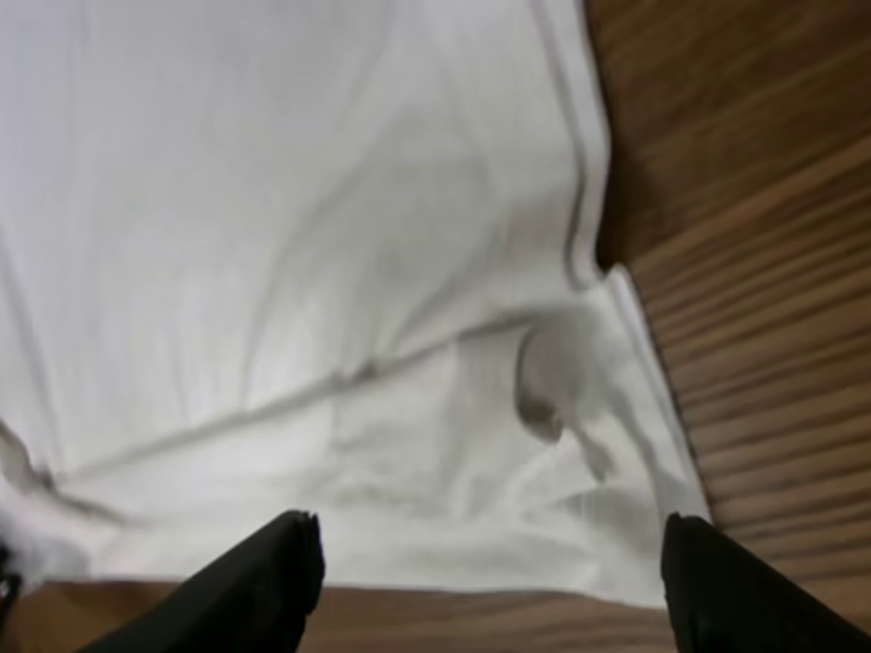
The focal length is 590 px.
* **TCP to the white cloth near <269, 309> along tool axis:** 13.1 cm
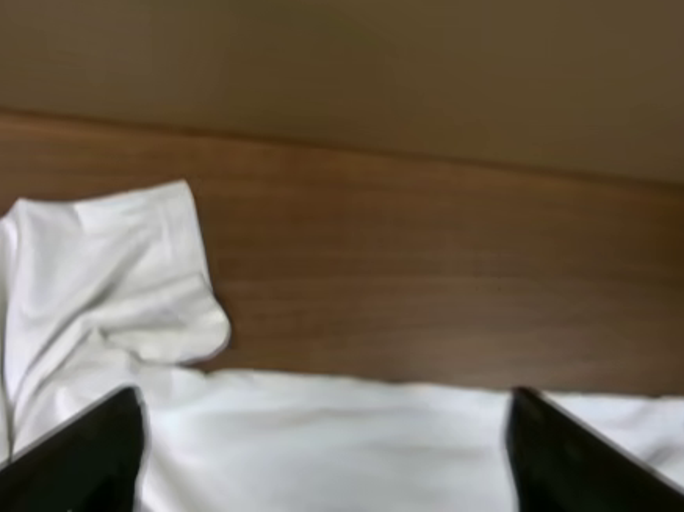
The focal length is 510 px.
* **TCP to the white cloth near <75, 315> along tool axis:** 13.4 cm
